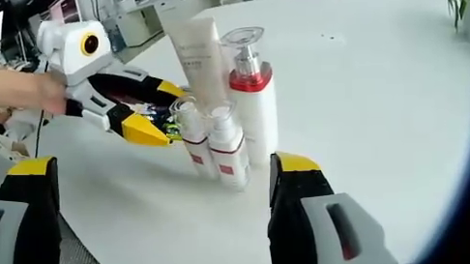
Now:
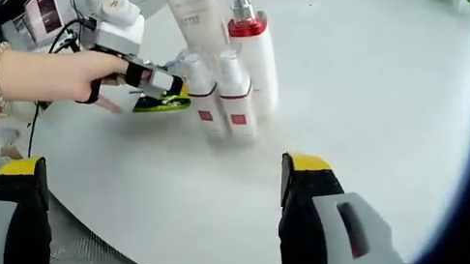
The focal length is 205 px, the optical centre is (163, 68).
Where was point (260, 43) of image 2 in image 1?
[259, 98]
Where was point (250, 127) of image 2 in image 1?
[238, 177]
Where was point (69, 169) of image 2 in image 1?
[70, 180]
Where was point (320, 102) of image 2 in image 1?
[319, 155]
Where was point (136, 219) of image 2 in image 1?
[120, 238]
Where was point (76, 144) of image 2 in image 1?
[81, 156]
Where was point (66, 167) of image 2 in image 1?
[68, 177]
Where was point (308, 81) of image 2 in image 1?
[313, 129]
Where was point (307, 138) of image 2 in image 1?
hidden
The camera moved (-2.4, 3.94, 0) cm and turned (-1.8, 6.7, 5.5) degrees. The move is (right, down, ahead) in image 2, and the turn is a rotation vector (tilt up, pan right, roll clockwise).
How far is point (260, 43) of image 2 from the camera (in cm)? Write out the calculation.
Match in image 1: (259, 98)
Lens distortion: too large to triangulate
Estimated depth ~ 18.0 cm
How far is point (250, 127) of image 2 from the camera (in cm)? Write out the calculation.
Match in image 1: (238, 177)
Lens distortion: too large to triangulate
Estimated depth ~ 19.3 cm
